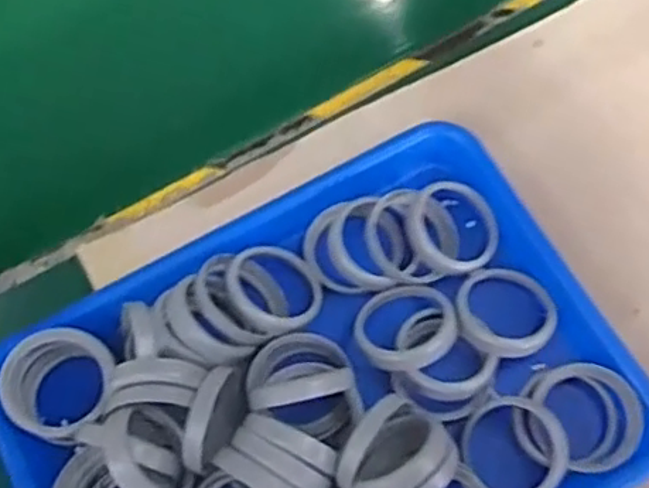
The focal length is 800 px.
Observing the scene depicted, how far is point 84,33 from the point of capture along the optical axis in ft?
2.23

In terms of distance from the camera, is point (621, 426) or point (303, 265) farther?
point (303, 265)

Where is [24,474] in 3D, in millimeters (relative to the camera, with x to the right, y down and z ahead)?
(-165, 128, 453)

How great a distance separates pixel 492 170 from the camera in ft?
1.64

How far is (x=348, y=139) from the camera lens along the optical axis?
1.793 ft

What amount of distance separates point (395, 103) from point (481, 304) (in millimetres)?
158

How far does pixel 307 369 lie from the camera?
0.44 meters

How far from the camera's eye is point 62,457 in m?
0.47

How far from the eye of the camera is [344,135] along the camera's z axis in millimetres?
548

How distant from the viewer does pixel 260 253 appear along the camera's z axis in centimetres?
49.7

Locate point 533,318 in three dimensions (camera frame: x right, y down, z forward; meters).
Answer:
(0.126, 0.045, 0.471)

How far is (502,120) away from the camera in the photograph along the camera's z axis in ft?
1.78

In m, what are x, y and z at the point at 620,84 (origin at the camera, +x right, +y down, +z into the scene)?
(0.205, -0.110, 0.537)

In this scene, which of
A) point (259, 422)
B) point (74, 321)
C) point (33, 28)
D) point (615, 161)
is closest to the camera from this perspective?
point (259, 422)

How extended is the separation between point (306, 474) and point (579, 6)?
37.5 centimetres

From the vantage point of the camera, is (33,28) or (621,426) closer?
(621,426)

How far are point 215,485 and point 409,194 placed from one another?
0.21m

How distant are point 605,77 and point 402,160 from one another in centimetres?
16.0

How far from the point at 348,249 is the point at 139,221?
5.70 inches

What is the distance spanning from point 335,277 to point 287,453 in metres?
0.12

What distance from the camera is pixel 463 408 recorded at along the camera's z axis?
1.497ft

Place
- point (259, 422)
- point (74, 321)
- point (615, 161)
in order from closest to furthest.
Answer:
point (259, 422) → point (74, 321) → point (615, 161)

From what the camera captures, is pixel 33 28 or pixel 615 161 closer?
pixel 615 161
